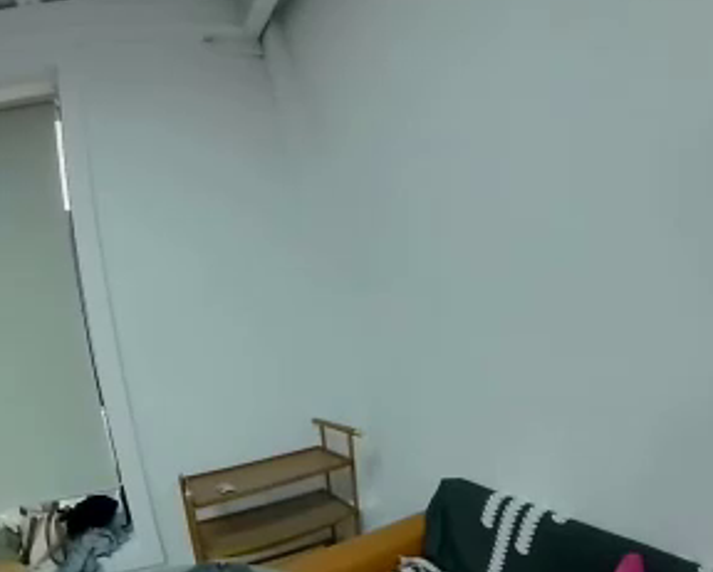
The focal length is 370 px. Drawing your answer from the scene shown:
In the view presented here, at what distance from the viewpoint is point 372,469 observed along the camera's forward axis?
1533 millimetres

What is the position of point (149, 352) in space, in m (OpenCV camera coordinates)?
(-0.835, 0.248, 1.356)

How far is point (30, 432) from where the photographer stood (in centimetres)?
108.6

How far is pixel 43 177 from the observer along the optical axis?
4.431 ft

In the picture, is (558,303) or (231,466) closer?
(558,303)

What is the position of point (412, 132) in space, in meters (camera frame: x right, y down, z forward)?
(0.203, -0.526, 1.357)

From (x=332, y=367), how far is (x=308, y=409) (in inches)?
9.03

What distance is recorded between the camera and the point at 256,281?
1.666 meters

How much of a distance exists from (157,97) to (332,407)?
1.707m

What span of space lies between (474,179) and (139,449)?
5.115 feet

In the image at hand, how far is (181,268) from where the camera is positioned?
4.928 ft

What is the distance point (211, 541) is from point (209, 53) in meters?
2.344

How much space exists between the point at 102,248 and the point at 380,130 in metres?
1.197

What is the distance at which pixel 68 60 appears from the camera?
142.8cm

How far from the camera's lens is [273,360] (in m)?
1.633

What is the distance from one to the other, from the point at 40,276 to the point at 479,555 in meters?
1.974

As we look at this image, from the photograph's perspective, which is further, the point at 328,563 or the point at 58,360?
the point at 58,360

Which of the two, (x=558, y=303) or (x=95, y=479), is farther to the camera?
(x=95, y=479)

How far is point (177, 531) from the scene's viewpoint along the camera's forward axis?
1.241m

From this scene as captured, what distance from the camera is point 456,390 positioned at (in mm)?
1220

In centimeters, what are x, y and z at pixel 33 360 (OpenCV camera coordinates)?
(-133.2, 24.4, 116.3)
